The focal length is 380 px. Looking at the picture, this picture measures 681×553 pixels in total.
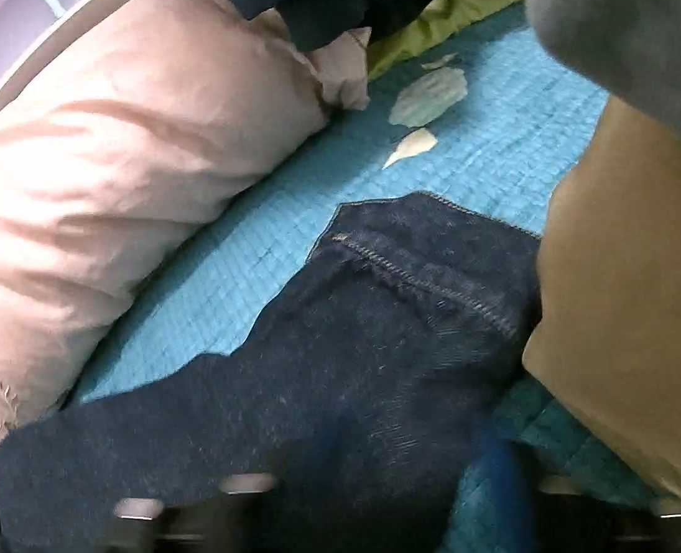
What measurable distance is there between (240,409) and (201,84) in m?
0.198

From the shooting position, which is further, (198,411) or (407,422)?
(198,411)

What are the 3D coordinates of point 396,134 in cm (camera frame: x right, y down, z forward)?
(3.8, -10.5, 26.6)

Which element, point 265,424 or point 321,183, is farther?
point 321,183

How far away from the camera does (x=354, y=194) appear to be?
237 millimetres

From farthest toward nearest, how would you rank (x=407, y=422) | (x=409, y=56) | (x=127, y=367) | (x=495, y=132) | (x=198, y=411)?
1. (x=409, y=56)
2. (x=127, y=367)
3. (x=495, y=132)
4. (x=198, y=411)
5. (x=407, y=422)

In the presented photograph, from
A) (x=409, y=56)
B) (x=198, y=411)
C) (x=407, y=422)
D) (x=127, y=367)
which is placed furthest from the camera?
(x=409, y=56)

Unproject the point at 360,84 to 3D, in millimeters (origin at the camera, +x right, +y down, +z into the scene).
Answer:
(11, -152, 277)

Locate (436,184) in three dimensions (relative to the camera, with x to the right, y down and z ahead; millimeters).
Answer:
(52, -53, 206)

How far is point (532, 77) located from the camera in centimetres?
24.5

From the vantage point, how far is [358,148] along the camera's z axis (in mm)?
277

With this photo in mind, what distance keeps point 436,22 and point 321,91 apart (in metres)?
0.203

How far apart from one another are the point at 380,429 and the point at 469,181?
135mm

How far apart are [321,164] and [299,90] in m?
0.062

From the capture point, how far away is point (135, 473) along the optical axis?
155mm

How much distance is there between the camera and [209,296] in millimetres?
245

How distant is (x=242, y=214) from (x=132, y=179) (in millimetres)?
100

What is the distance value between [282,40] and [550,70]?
0.673 feet

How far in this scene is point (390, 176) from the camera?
23.1cm

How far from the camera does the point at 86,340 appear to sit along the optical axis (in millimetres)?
251

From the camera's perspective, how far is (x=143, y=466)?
0.521ft

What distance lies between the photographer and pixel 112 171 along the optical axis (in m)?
0.208

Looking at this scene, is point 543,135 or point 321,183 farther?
point 321,183
